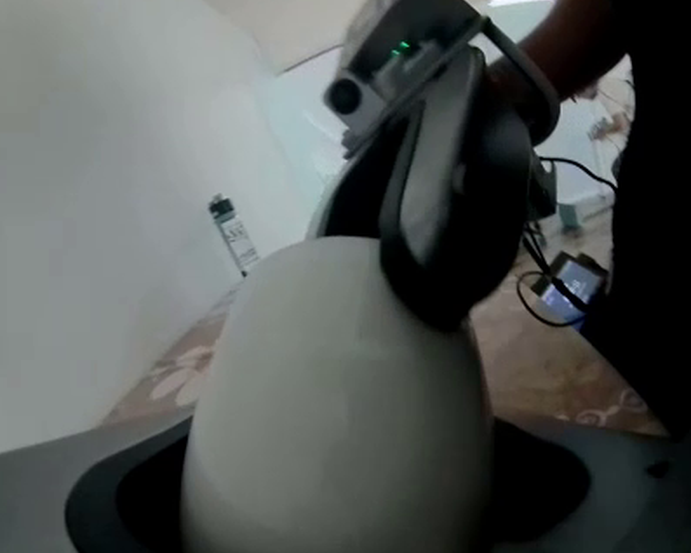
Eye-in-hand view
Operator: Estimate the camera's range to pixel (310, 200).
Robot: 1702 mm
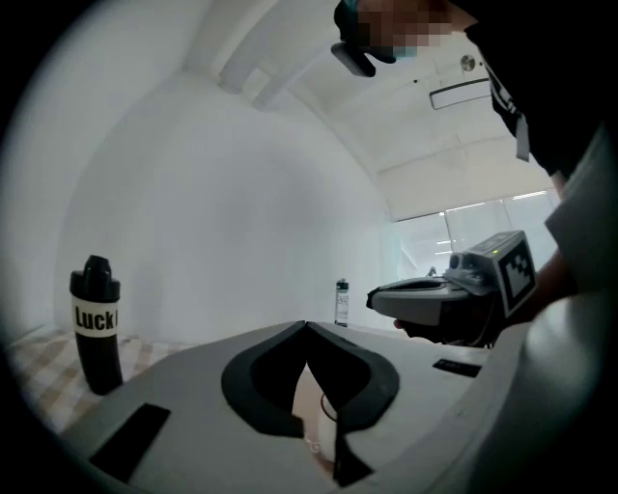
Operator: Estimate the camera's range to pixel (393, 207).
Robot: 2288 mm
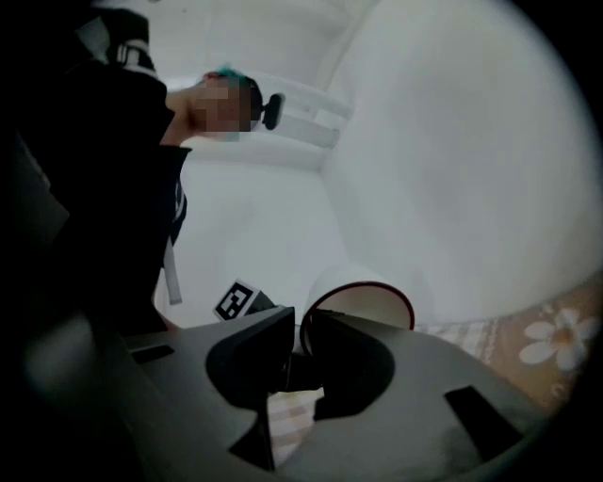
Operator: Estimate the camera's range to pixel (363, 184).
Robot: 669 mm
